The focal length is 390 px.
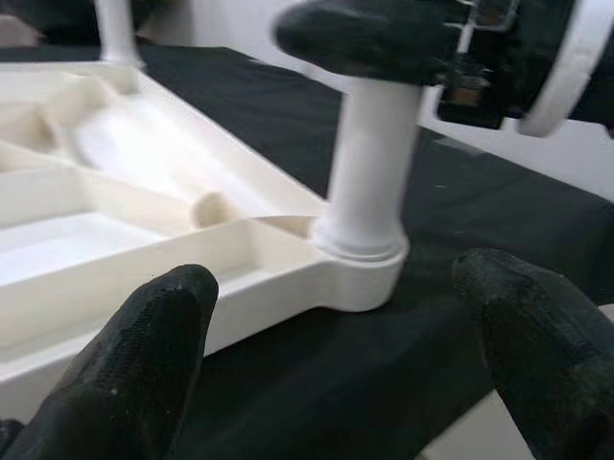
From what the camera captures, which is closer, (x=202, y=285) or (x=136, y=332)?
(x=136, y=332)

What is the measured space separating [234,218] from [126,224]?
93 mm

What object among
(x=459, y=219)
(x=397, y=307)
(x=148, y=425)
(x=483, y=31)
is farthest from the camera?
(x=459, y=219)

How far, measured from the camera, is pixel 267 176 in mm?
310

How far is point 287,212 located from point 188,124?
7.37 inches

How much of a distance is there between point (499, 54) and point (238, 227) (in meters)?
0.178

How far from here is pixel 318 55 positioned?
176mm

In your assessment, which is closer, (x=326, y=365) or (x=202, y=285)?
(x=202, y=285)

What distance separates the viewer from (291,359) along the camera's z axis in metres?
0.211

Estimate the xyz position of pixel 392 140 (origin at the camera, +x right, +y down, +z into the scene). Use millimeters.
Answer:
(44, -46, 205)

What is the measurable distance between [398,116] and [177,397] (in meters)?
0.168

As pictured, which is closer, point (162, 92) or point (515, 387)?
point (515, 387)

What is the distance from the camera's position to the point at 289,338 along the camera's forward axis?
8.81 inches

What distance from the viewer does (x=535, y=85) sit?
0.489 feet

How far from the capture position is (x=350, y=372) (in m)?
0.210

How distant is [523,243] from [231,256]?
25.3 centimetres

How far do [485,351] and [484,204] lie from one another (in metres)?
0.346

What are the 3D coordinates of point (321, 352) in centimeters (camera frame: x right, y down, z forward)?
(0.7, 7.0, 21.8)

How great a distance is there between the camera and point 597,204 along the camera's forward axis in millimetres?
422

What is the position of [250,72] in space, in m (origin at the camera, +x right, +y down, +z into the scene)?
(-0.121, -0.319, 0.794)

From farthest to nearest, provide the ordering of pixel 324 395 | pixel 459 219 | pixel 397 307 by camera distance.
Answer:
pixel 459 219 > pixel 397 307 > pixel 324 395

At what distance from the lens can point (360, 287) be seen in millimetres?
243

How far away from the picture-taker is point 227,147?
0.354 metres
